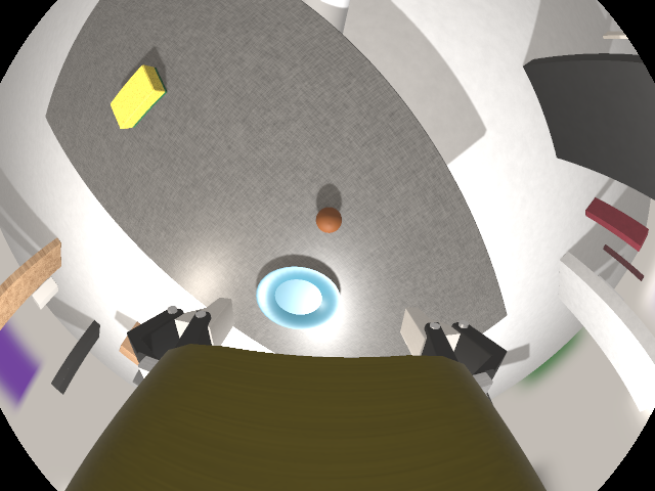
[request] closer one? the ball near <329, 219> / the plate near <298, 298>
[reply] the ball
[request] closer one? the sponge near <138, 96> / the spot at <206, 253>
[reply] the sponge near <138, 96>
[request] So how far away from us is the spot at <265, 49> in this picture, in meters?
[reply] 0.234 m
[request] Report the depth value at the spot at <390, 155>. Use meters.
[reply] 0.317 m
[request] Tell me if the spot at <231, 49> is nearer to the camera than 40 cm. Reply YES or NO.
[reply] YES
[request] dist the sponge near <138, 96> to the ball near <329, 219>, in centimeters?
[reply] 37.4 cm
